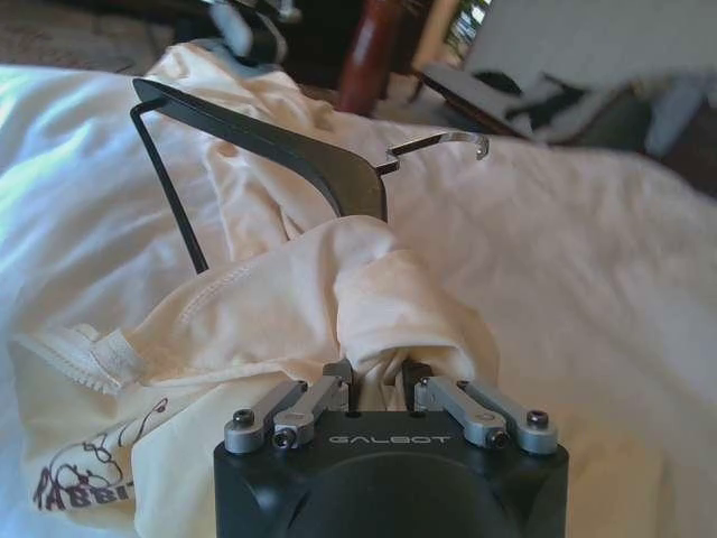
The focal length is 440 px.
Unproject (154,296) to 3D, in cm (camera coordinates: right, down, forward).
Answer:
(-15.7, 1.9, 34.4)

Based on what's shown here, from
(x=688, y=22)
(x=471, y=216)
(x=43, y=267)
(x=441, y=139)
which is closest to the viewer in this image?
(x=43, y=267)

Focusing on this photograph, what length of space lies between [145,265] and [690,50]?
3808 millimetres

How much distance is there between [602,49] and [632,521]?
3995 millimetres

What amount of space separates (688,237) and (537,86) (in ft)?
10.945

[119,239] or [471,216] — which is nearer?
[119,239]

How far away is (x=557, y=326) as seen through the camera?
46.2cm

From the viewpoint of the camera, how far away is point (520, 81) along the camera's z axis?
3913 mm

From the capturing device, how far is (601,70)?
3.349 meters

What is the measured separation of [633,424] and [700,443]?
0.061 m

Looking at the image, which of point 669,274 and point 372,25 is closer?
point 669,274

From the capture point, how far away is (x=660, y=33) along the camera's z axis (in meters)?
3.033

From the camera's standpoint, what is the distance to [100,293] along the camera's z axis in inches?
13.15

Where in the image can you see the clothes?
(291, 304)

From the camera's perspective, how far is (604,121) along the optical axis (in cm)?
281.2

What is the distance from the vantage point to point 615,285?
1.946ft

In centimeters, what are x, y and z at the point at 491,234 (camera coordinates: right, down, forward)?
(18.4, -5.0, 58.8)

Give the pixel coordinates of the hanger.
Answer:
[269,145]

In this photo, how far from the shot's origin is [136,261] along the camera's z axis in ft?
1.211
